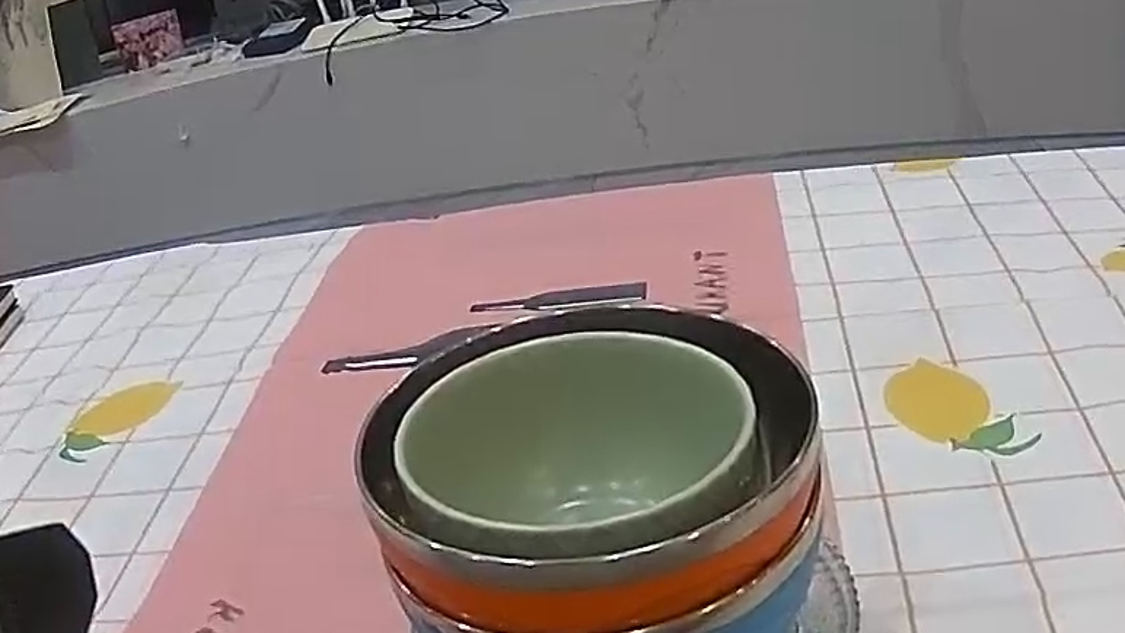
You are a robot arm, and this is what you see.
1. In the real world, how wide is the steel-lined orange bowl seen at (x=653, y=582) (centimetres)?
Roughly 11.6 centimetres.
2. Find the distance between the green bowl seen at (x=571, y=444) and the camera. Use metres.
I'd estimate 0.291 metres.
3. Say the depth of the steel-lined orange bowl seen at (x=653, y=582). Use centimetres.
Its depth is about 25.7 centimetres.
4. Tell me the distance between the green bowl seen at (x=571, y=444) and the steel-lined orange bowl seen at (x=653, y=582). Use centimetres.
About 5.1 centimetres, straight-line.
